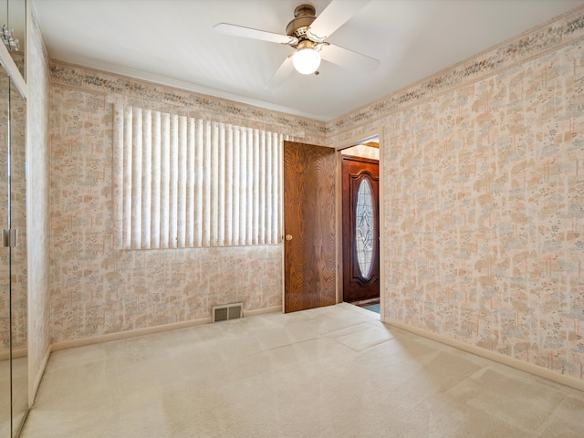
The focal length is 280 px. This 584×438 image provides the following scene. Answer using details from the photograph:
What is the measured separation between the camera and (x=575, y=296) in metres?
1.98

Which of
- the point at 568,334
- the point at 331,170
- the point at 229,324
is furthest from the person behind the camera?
the point at 331,170

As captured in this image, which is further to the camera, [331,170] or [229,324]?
[331,170]

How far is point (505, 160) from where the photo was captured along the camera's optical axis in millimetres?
2344

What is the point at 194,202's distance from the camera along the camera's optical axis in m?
3.22

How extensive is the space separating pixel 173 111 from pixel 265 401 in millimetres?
2936

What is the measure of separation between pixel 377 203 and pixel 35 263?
14.5 ft

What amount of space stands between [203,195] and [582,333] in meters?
3.45

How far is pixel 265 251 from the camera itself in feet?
12.3

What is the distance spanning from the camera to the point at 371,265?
4699 mm

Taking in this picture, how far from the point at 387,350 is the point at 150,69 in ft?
11.5

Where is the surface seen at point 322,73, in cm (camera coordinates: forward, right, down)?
(285, 31, -146)

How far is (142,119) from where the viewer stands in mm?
2955

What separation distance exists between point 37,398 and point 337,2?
303 cm

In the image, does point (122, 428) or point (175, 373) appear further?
point (175, 373)

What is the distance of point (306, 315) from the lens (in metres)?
3.62

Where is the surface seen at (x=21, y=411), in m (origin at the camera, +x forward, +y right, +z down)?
(1.63, -1.55, 1.11)

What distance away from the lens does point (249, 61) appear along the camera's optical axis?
8.59 feet

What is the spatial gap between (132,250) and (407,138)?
10.3ft

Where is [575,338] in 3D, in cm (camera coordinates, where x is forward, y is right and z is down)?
(198, 197, 83)

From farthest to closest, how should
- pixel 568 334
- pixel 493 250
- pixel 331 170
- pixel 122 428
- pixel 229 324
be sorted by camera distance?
pixel 331 170
pixel 229 324
pixel 493 250
pixel 568 334
pixel 122 428

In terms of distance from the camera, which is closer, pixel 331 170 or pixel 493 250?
pixel 493 250

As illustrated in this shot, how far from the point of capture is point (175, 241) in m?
3.10
